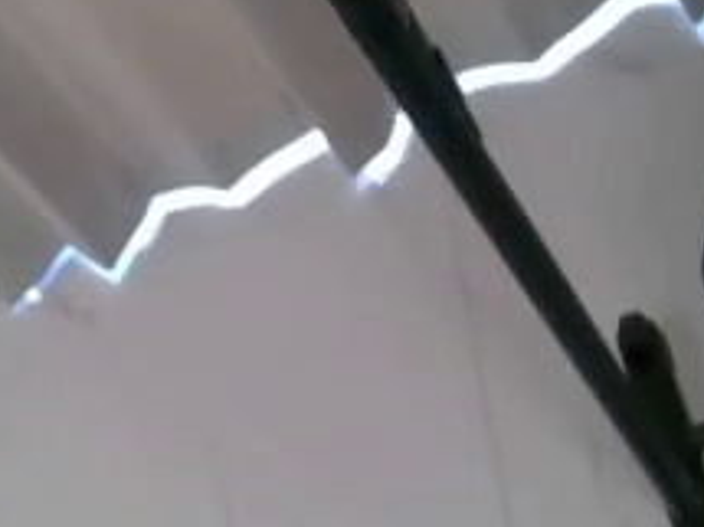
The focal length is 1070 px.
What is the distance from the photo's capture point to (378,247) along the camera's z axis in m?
1.222

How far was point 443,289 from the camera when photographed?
1.141 metres

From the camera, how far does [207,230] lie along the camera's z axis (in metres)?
1.382

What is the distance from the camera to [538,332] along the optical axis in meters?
1.053

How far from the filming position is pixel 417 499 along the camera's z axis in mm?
1000

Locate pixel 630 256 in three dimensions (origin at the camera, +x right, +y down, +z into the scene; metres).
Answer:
(0.261, -0.007, 1.056)

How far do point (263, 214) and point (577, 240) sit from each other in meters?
0.424

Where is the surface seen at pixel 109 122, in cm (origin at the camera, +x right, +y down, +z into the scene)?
(-31.1, -18.0, 133.2)

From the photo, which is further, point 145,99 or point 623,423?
point 145,99

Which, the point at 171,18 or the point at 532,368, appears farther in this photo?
the point at 171,18

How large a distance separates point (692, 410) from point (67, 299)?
2.766 ft

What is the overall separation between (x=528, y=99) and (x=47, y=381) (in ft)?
2.280

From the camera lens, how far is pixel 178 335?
1.290 metres

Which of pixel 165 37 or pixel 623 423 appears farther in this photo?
pixel 165 37

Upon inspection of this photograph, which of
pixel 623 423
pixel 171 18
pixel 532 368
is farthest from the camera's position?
pixel 171 18

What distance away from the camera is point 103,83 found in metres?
1.289

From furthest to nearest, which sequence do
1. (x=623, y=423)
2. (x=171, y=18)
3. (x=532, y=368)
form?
1. (x=171, y=18)
2. (x=532, y=368)
3. (x=623, y=423)

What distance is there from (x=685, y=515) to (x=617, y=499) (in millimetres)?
90

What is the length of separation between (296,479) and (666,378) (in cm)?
36.9

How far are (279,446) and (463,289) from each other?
0.251 metres

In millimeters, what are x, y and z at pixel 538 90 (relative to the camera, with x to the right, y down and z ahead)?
(212, -202, 1264)

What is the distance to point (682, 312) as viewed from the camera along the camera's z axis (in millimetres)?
996

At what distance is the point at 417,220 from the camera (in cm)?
122.1
